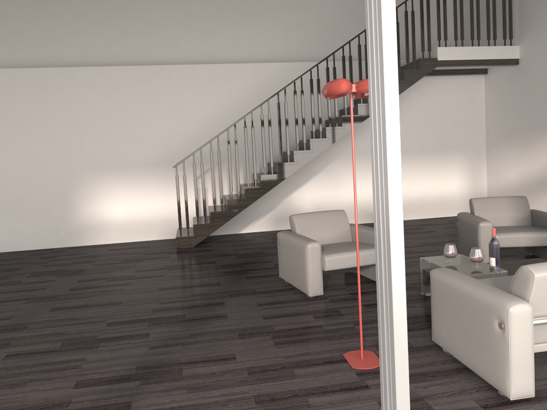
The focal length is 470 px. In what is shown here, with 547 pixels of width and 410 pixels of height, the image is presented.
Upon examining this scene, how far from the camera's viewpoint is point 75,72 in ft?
25.8

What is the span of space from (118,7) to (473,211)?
719cm

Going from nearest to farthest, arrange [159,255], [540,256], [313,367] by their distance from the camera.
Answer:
[313,367]
[540,256]
[159,255]

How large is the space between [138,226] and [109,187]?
831mm

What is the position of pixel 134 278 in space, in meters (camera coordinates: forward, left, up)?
(5.56, 1.63, -1.08)

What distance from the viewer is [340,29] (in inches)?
377

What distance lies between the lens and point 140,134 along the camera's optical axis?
26.6 ft

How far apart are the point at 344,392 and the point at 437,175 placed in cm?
706

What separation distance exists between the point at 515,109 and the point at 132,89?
6.63 meters

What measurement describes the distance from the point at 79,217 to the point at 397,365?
7.26 meters

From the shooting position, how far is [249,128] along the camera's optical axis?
27.6ft

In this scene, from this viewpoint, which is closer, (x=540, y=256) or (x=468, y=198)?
(x=540, y=256)

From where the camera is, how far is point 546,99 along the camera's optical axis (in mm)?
7529

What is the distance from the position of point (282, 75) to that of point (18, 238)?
5.27m

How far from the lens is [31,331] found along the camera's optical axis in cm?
396

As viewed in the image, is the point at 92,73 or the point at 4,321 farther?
the point at 92,73

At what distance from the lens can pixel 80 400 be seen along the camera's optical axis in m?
2.75

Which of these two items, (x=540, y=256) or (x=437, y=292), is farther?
(x=540, y=256)

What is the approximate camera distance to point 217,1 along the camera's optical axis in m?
9.16

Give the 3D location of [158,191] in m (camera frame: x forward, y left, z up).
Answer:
(8.20, 1.99, -0.08)

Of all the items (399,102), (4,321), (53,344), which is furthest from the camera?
(399,102)

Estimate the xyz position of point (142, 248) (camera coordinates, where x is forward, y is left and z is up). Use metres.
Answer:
(7.50, 2.08, -0.98)

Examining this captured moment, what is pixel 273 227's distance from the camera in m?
8.57
